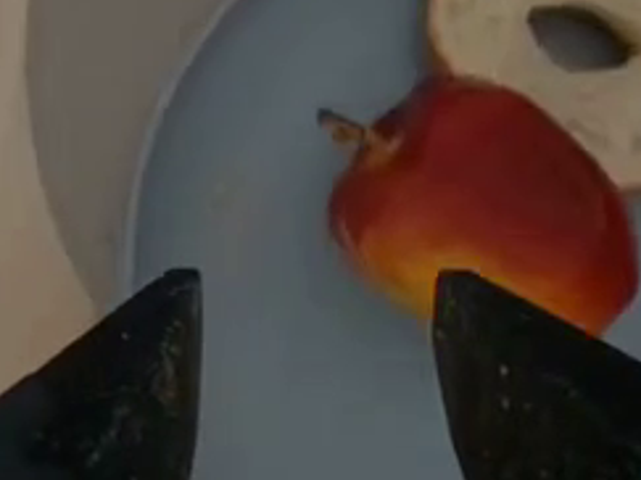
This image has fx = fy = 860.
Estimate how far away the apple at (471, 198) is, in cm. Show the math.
Actual size ~ 8.2 cm
Endpoints: (336, 184), (630, 216)
Size in pixels = sqrt((630 - 336)**2 + (216 - 184)**2) = 296 px
Depth = focal length * actual size / size in pixels = 860 * 8.2 / 296 = 23.8 cm
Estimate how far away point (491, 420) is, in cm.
8.8
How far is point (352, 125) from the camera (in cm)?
25.7
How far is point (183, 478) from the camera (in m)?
0.093
